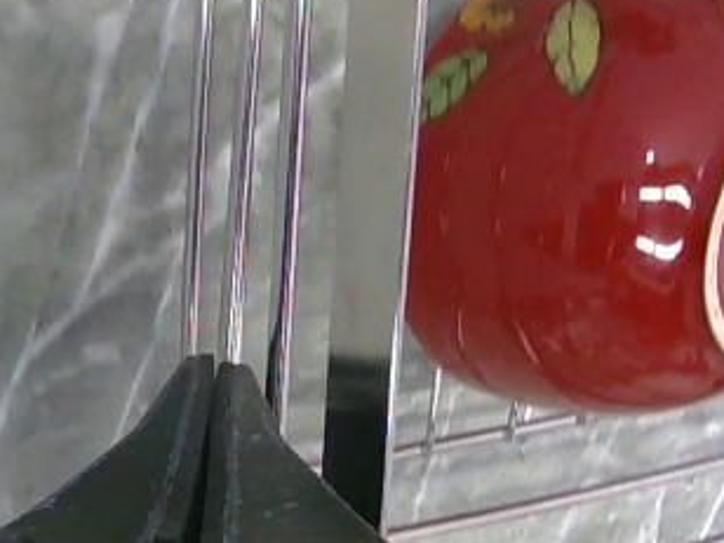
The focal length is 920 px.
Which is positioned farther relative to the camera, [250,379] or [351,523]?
[250,379]

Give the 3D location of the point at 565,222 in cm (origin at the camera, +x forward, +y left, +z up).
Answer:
(18.8, -4.0, 1.0)

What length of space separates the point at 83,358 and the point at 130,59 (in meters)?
0.07

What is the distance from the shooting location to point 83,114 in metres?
0.20

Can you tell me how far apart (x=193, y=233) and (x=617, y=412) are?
106 mm

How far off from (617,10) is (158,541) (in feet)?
0.52

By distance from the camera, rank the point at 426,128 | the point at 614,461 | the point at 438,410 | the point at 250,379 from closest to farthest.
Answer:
the point at 250,379 → the point at 426,128 → the point at 438,410 → the point at 614,461

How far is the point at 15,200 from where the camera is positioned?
0.19 meters

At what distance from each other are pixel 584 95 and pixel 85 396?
12.9 cm

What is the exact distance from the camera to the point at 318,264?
24.3 cm

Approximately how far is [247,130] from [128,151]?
3.1 centimetres

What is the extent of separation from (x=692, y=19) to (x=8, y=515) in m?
0.18

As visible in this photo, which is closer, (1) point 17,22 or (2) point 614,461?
(1) point 17,22

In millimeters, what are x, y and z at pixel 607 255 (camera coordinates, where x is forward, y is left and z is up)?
(186, -47, 3)

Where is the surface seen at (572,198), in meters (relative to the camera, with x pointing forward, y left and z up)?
(0.187, -0.041, 0.014)

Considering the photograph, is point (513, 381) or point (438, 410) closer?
point (513, 381)

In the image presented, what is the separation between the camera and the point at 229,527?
0.08m

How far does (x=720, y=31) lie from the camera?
0.19 m

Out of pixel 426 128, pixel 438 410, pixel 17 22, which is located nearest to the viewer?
pixel 17 22

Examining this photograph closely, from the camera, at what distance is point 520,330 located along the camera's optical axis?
0.20 meters

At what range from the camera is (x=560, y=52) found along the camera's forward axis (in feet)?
0.64

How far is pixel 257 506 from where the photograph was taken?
0.09 meters

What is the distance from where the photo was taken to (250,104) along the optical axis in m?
0.22
